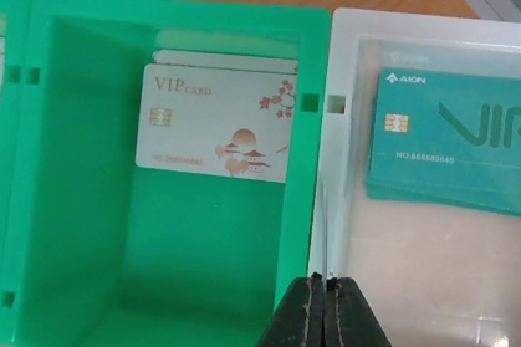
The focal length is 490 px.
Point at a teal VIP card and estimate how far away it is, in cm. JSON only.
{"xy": [449, 129], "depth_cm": 23.2}
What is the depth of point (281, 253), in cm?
17.8
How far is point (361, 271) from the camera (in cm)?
25.0
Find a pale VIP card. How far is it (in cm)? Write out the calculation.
Pixel: (208, 121)
Edge pixels: (210, 174), (221, 69)
Size in pixels = sqrt((221 - 210)^2 + (174 - 69)^2) = 106 px
True size ≈ 5.4 cm
Depth = focal length * true size / size in pixels = 490 * 5.4 / 106 = 25.0 cm
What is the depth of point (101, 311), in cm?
25.1
